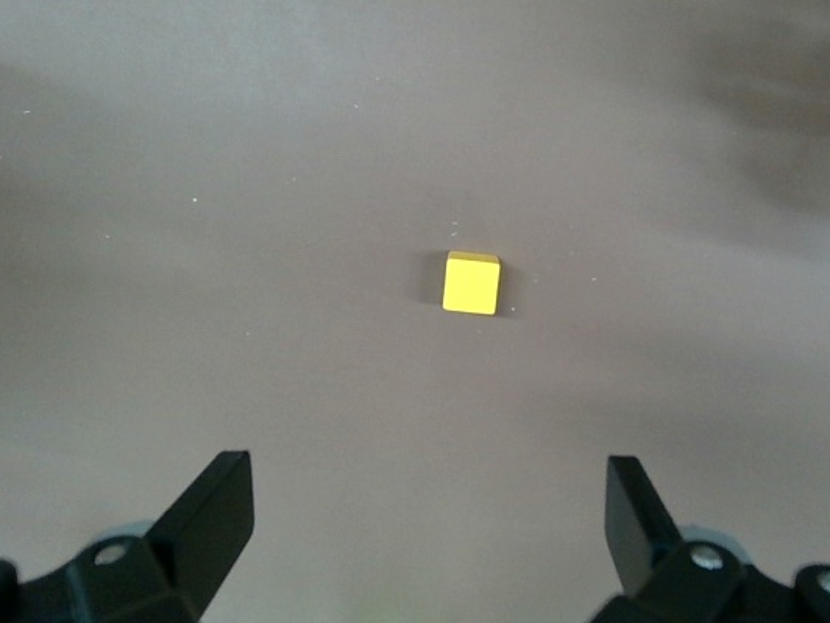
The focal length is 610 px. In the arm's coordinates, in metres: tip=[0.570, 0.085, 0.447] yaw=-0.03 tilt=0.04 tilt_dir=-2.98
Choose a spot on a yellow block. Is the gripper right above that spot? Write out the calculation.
Yellow block: pixel (473, 272)
Spot straight below the gripper: (478, 257)
Gap right in the image ≈ -0.005 m
Gap up in the image ≈ -0.011 m
Image right, in the arm's axes = (cos(yaw), sin(yaw)) = (cos(-0.03), sin(-0.03)) = (1.000, -0.030)
Image up, in the arm's axes = (-sin(yaw), cos(yaw)) = (0.030, 1.000)
Move = gap right × image right + gap up × image up = -0.005 × (1.000, -0.030) + (-0.011) × (0.030, 1.000) = (-0.005, -0.011) m
New position = tip + move = (0.570, 0.085) + (-0.005, -0.011) = (0.565, 0.074) m
Length of the move = √((-0.005)² + (-0.011)²) = 0.012 m
Lined up (within 0.02 m)? 0.012 < 0.02, so yes
